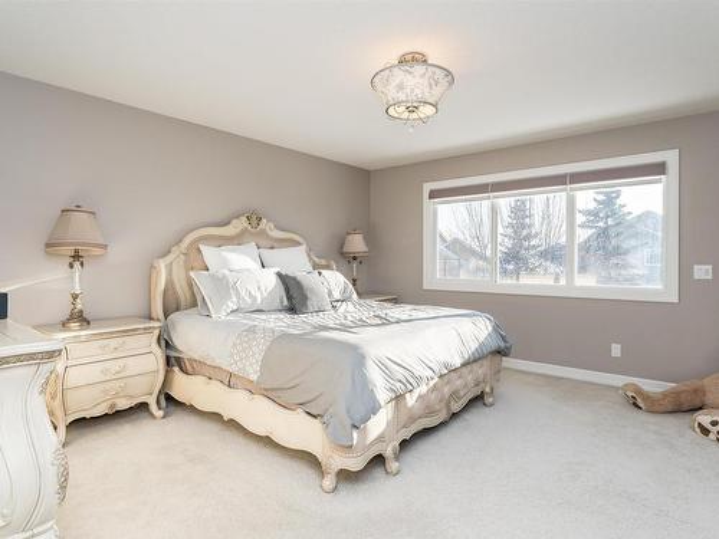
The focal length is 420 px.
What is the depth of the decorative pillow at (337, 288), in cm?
396.9
